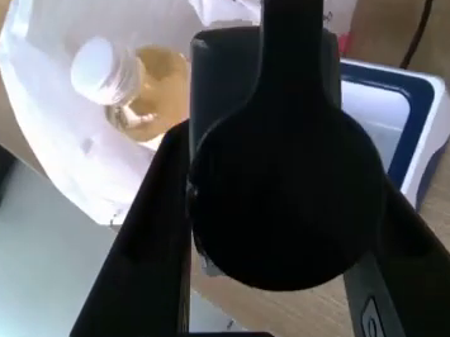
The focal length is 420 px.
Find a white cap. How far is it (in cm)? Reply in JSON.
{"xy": [104, 77], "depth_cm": 23.3}
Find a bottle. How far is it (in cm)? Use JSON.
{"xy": [129, 80], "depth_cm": 23.6}
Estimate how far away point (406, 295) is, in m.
0.072
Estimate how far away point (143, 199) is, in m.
0.094
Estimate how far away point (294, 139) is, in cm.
7.1
